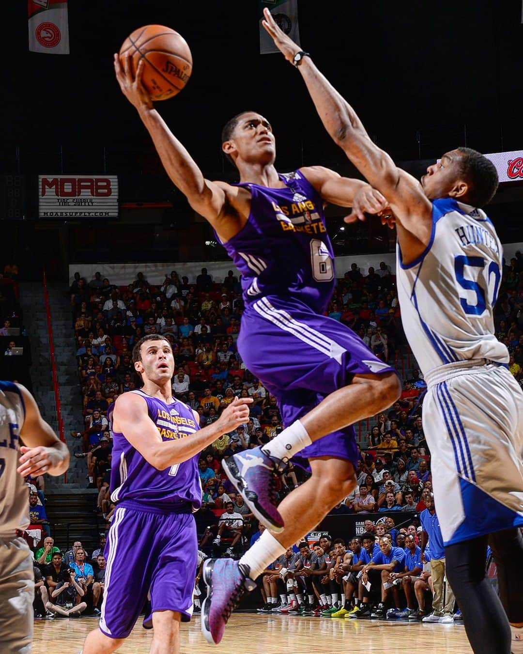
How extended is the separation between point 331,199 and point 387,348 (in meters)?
16.8

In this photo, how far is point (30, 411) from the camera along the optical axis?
401 cm

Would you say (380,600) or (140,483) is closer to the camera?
(140,483)

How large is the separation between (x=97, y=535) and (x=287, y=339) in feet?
43.8

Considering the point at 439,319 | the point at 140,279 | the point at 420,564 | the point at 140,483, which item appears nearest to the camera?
the point at 439,319

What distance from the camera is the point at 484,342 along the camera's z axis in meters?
3.75

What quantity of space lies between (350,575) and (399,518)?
136 cm

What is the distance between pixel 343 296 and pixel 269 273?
19436 mm

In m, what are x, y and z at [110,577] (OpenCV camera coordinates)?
(-1.03, 1.71, 5.40)

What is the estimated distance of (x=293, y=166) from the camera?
994 inches

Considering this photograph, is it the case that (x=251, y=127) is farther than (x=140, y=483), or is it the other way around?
(x=140, y=483)

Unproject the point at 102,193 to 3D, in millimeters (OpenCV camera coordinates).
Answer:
(-4720, -3973, 23469)

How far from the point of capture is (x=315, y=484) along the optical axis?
165 inches

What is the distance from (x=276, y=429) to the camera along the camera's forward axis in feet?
57.5

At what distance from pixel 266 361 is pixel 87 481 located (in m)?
16.4

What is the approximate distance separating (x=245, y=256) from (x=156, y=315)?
19.7 m

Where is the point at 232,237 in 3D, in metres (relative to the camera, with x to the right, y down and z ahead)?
(-0.16, -0.51, 4.48)

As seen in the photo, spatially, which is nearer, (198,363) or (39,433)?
(39,433)

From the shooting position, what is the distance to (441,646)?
9023 mm

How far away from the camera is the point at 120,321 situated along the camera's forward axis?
76.7ft

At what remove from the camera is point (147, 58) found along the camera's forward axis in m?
4.37

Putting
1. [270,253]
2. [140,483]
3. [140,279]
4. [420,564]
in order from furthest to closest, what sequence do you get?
[140,279] > [420,564] > [140,483] > [270,253]

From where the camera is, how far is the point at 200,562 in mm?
14336
